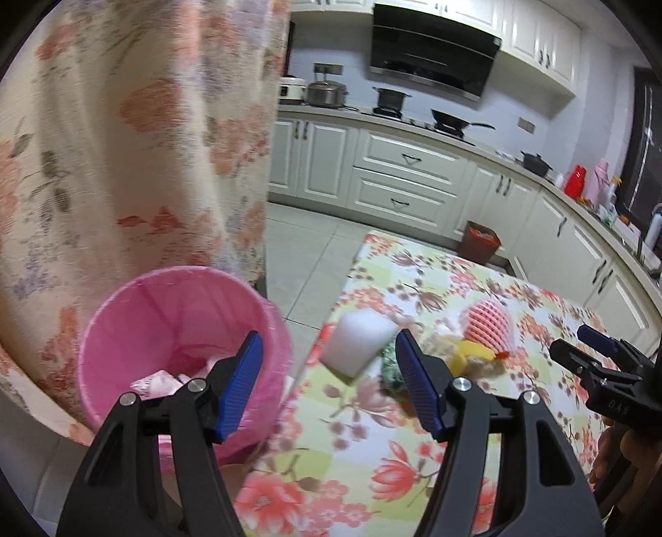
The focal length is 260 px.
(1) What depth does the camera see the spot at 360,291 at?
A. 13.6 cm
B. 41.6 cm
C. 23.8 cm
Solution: B
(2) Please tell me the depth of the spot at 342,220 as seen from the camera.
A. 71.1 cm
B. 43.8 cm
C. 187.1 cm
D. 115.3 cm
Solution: C
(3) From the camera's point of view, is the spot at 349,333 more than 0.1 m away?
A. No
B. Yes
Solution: B
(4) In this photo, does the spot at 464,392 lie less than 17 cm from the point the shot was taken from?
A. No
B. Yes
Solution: B
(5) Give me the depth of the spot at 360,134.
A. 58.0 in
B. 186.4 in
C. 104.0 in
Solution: A
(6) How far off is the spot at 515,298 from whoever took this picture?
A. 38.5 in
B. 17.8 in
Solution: B
